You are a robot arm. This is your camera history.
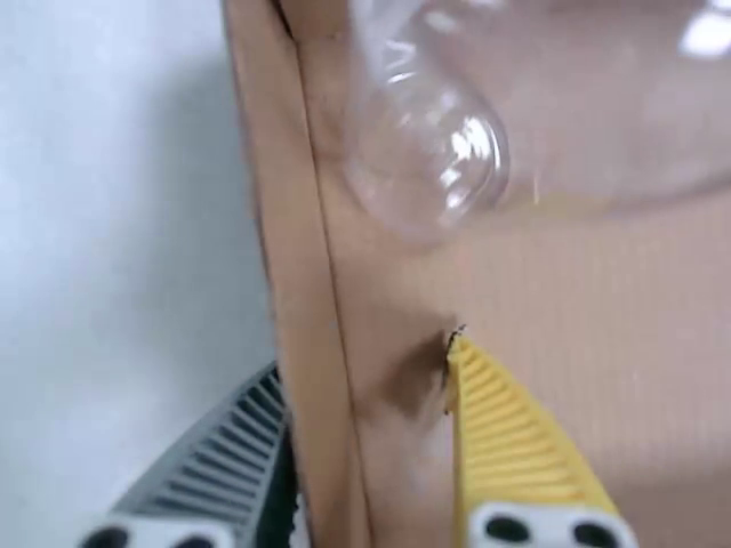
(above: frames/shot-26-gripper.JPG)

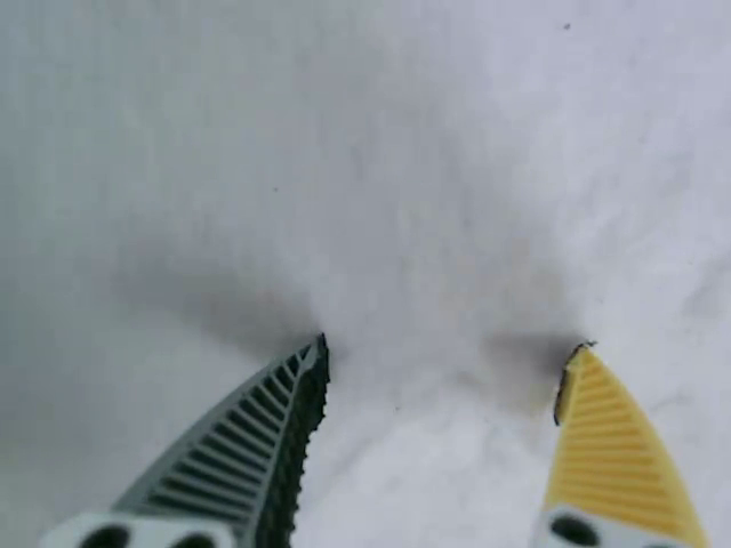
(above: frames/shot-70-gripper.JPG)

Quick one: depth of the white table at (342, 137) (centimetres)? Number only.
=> 11.0
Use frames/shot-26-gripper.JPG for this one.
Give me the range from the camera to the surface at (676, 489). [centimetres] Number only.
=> 14.9
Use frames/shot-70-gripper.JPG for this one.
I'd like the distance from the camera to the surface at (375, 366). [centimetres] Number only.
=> 12.8
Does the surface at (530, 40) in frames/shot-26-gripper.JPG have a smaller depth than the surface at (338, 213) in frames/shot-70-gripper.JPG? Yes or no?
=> no
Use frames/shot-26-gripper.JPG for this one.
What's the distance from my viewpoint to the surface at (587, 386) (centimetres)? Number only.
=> 14.9
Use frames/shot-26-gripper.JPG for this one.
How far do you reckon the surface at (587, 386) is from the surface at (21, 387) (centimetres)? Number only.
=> 17.2
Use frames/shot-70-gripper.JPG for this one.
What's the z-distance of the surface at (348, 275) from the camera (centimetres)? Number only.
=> 12.1
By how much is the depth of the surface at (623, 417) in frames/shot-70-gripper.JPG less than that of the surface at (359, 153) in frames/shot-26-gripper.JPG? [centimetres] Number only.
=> 4.9
